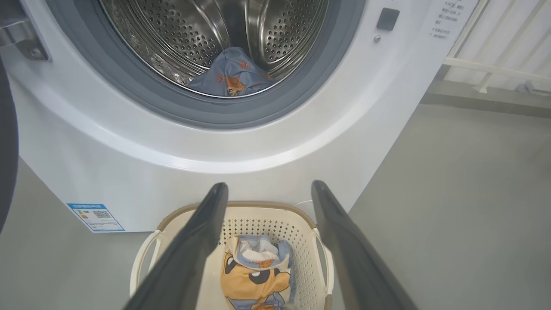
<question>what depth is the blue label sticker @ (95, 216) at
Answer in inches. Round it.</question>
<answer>15 in</answer>
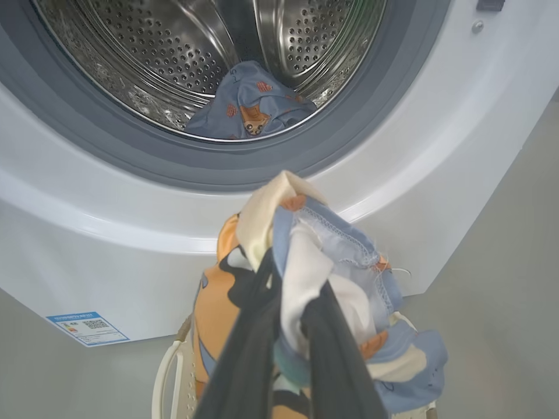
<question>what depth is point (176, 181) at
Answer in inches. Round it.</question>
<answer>10 in</answer>
